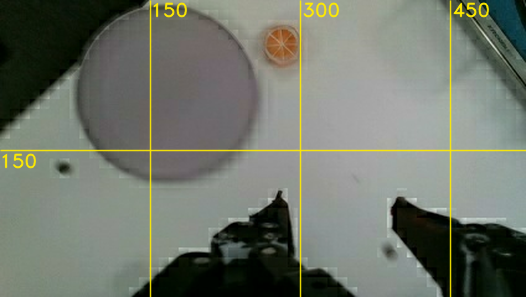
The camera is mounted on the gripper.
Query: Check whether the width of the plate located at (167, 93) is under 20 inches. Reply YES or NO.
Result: YES
